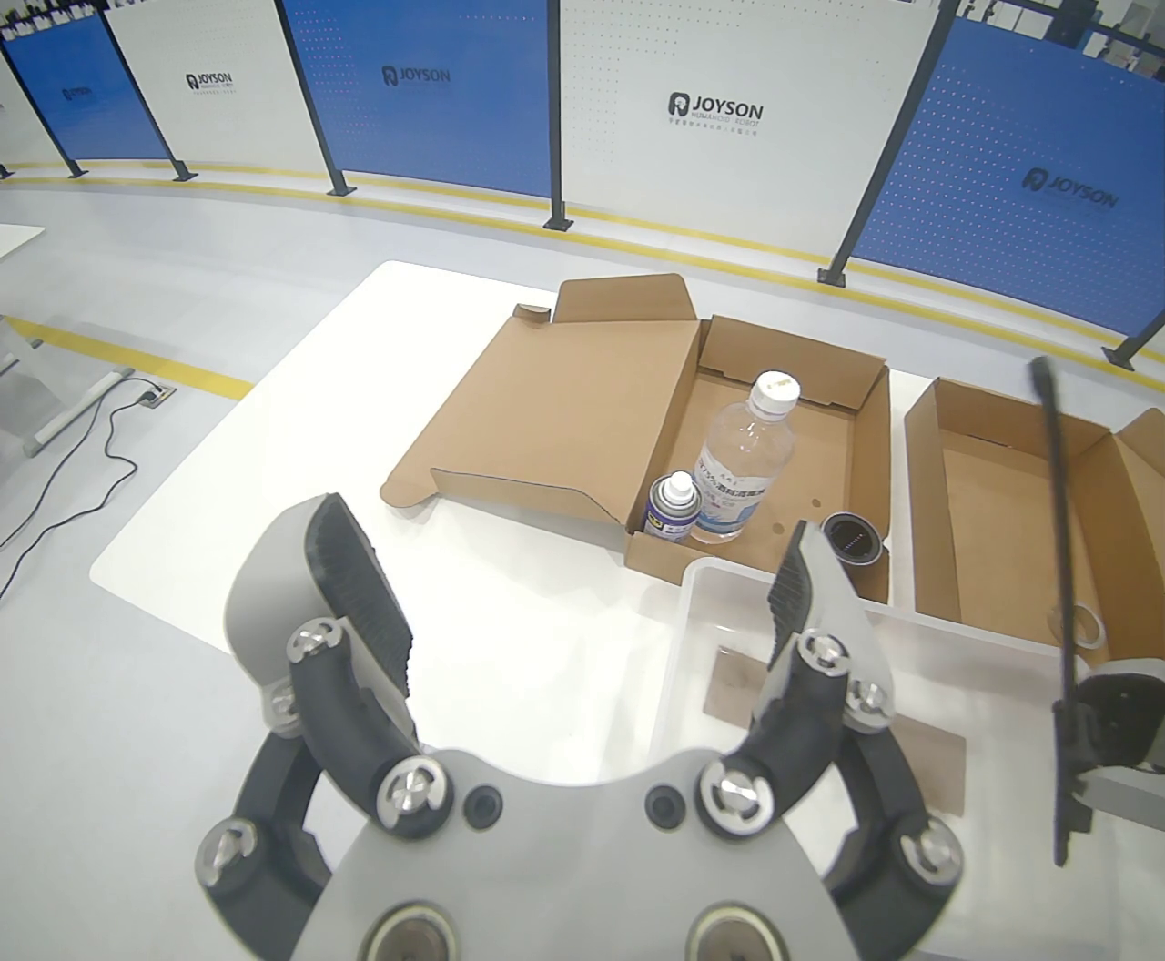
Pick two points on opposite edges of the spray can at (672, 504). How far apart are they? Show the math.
Actual size: about 4.1 cm
Edges: (648, 500), (699, 510)
Apparent size = sqrt((699 - 648)^2 + (510 - 500)^2) = 52 px
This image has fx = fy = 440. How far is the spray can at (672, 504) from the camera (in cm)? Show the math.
Depth = focal length * actual size / apparent size = 440 * 4.1 / 52 = 34.7 cm
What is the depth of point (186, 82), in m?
2.390
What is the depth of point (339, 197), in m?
2.593
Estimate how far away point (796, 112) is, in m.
1.694
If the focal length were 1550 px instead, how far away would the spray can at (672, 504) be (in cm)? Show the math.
Depth = focal length * actual size / apparent size = 1550 * 4.1 / 52 = 122.2 cm
